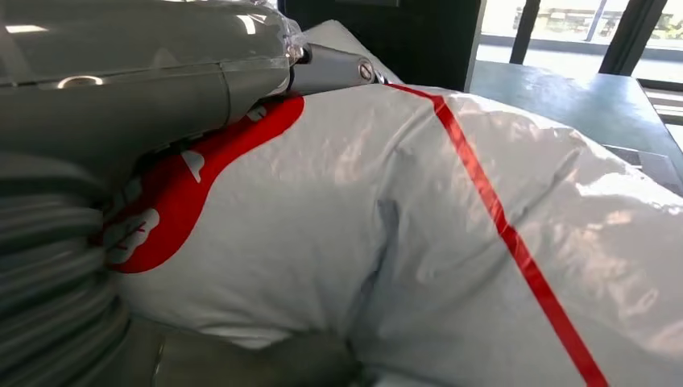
> What's the distance to the surface at (x=404, y=35) from the camera position? Tell me briefly.
0.204 metres from the camera.
